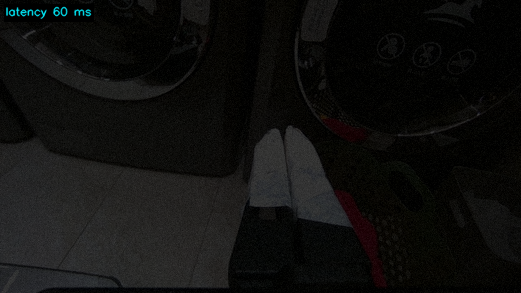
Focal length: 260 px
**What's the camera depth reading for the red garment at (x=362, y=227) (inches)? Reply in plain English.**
The scene depth at the red garment at (x=362, y=227) is 26.3 in.

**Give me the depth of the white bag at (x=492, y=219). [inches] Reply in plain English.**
The distance between the lens and the white bag at (x=492, y=219) is 27.0 in.

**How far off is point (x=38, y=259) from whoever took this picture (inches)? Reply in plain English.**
From the lens, point (x=38, y=259) is about 25.8 in away.

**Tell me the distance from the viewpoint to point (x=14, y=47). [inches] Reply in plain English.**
Judging by eye, point (x=14, y=47) is 24.3 in from the camera.

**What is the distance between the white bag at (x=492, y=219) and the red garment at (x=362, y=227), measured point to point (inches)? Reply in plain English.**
The distance separating the white bag at (x=492, y=219) and the red garment at (x=362, y=227) is roughly 13.9 in.

